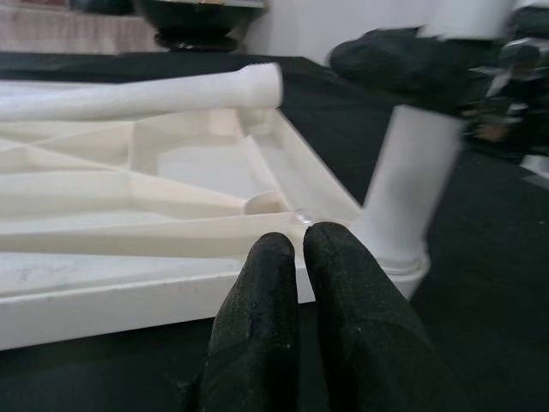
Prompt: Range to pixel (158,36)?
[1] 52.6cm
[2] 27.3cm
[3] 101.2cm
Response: [3]

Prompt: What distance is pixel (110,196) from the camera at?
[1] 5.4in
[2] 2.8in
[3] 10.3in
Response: [3]

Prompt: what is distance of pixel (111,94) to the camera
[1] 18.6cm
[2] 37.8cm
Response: [2]

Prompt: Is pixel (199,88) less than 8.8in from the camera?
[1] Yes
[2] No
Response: [2]

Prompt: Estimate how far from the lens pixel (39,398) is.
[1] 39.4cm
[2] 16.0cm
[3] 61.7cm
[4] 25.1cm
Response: [2]

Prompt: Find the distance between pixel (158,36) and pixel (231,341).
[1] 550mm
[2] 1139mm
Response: [2]

